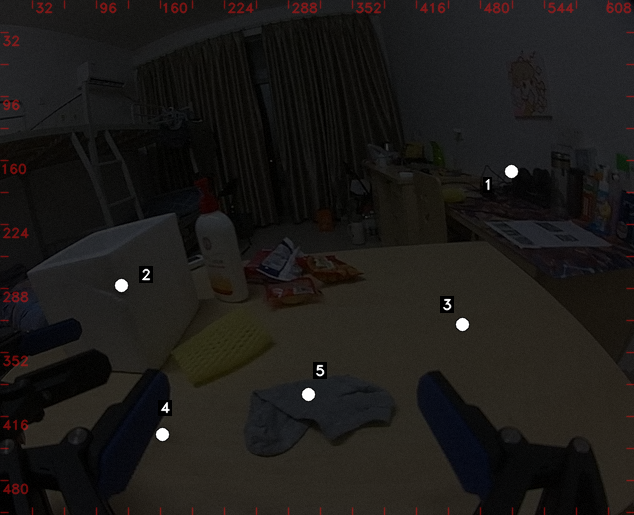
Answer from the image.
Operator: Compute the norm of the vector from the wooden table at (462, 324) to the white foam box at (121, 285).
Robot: 0.396 metres
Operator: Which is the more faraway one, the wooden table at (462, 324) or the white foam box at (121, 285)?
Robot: the wooden table
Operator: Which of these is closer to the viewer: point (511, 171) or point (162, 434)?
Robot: point (162, 434)
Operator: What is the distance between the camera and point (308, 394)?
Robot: 0.250 metres
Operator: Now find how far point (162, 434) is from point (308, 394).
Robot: 0.146 metres
